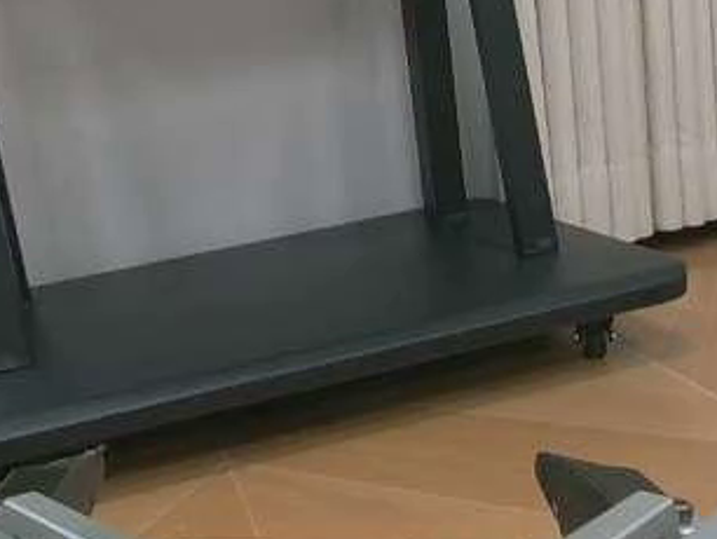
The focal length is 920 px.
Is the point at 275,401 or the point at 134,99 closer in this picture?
the point at 275,401

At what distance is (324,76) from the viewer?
1.150 m

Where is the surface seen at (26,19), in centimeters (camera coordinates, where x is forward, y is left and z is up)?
(102.9, 38.5, 29.0)

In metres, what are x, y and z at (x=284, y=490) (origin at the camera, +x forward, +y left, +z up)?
(0.704, 0.057, -0.171)

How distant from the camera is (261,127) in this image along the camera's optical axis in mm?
1140

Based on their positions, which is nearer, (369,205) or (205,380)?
(205,380)

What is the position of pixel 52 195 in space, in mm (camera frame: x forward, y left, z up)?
(1081, 370, 89)

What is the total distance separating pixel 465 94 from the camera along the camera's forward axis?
3.800 feet

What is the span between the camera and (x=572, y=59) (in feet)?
3.550

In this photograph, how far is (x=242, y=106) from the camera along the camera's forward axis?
112.7 cm

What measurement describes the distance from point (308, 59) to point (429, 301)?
0.437 m

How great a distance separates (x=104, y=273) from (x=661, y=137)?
2.274 ft

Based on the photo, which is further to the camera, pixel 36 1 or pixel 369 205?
pixel 369 205

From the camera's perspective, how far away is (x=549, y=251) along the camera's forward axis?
93.3 centimetres

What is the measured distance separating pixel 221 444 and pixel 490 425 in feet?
0.757

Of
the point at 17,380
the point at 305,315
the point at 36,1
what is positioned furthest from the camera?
the point at 36,1

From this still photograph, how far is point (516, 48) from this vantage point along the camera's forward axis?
35.92 inches

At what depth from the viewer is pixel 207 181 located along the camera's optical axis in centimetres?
113.4

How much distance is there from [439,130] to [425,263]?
0.691 feet

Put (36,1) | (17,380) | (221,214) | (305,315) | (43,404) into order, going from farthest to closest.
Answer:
(221,214) > (36,1) > (305,315) > (17,380) > (43,404)

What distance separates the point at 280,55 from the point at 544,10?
1.041ft

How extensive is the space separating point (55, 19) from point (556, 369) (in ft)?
2.235

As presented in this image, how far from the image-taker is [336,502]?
26.88 inches
